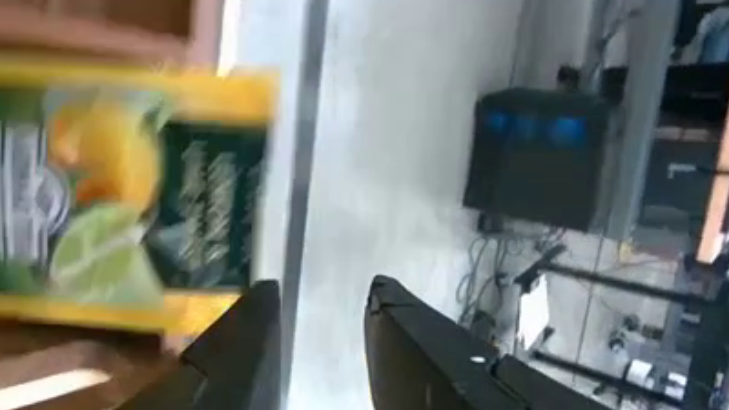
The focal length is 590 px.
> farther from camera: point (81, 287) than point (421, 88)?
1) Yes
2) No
2
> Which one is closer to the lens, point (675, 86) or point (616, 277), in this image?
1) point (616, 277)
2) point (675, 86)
2
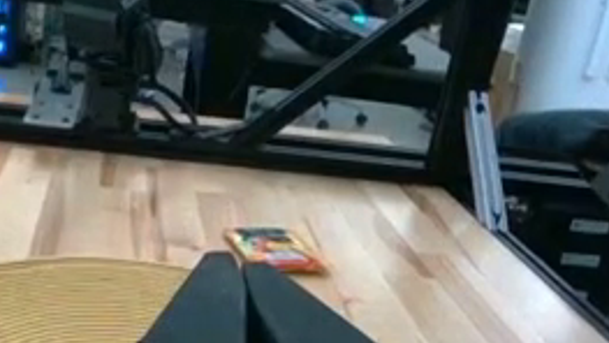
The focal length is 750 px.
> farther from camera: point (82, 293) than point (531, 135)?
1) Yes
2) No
2
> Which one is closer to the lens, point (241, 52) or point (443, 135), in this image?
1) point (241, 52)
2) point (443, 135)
2
